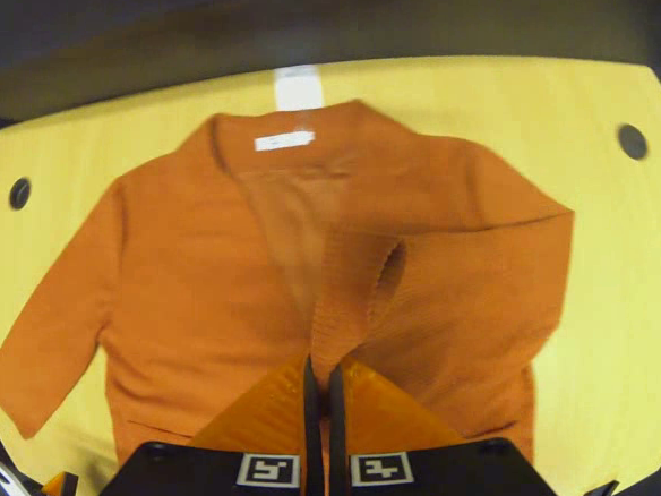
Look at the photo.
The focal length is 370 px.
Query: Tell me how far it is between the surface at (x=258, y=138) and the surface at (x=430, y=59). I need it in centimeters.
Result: 24.9
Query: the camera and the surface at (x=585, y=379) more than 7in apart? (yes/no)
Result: Yes.
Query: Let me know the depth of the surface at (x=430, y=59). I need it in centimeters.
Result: 38.9
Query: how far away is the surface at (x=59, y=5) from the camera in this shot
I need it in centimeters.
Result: 17.1
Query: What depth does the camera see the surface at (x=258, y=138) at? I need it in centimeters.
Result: 37.0
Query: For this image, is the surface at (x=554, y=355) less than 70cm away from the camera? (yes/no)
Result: Yes.
